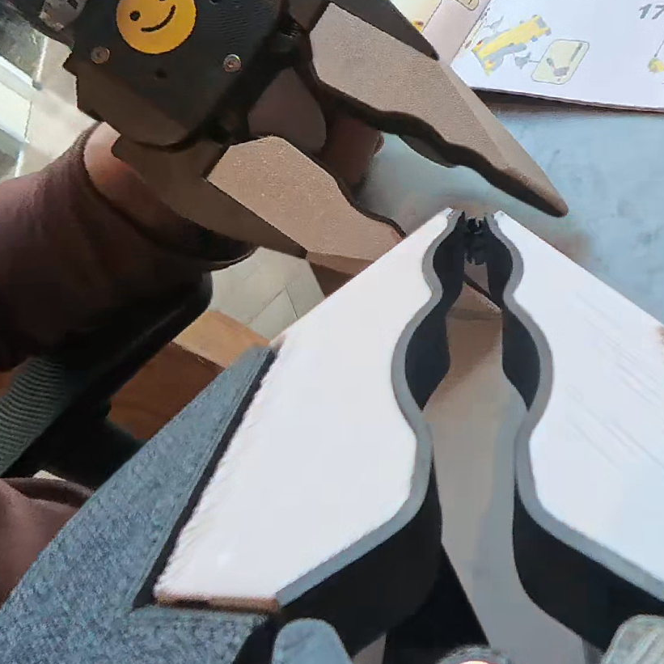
Measured from the camera, the spot at pixel <365, 197> is 11.9 inches away.
Depth comparison of the spot at pixel <485, 67> and the spot at pixel <275, 200>: the farther is the spot at pixel <485, 67>.
Comparing the spot at pixel <175, 348> with the spot at pixel <623, 51>, the nearer to the camera is the spot at pixel <623, 51>.
The 3D distance between the spot at pixel <175, 348> and the spot at pixel <365, 197> comes to 27.8 inches.
